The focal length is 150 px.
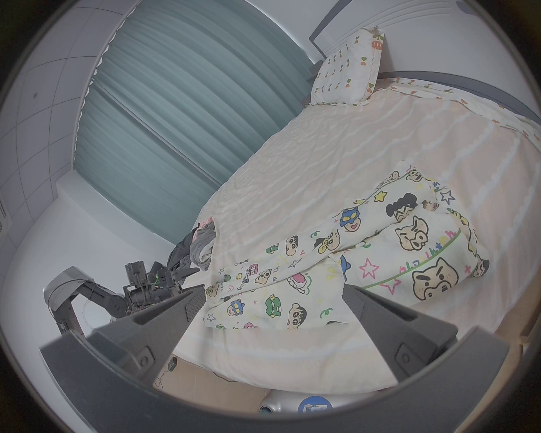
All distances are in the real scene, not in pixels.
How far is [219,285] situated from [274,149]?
32.72 inches

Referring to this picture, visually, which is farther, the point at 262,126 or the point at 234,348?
the point at 262,126

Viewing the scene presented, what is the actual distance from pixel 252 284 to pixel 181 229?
2.353m

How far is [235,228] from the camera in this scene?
1.951ft

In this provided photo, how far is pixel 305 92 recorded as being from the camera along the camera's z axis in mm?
1176

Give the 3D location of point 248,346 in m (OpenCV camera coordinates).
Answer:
(-0.045, 0.265, 0.238)

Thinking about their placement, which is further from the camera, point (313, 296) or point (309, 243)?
point (309, 243)

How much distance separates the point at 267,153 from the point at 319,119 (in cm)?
41.4

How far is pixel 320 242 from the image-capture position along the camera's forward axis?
26.4 cm

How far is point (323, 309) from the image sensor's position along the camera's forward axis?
7.35 inches

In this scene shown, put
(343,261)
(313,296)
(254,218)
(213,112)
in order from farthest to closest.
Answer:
(213,112) → (254,218) → (313,296) → (343,261)

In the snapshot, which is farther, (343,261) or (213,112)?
(213,112)

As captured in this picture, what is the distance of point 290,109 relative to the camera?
1284 mm

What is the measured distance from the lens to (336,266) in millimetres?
209

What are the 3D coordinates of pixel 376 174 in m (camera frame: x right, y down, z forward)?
(0.222, -0.090, 0.258)

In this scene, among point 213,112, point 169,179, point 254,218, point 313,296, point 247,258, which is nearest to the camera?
point 313,296

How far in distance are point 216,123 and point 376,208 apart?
1648 mm

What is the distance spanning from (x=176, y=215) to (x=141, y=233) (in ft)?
2.752

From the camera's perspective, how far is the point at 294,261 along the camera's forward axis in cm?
27.2

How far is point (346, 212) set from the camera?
23.7 centimetres

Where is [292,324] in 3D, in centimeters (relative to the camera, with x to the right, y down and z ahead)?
(3.8, 17.9, 20.8)

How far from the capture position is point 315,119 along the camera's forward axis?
0.700 metres

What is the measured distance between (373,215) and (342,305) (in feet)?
0.440
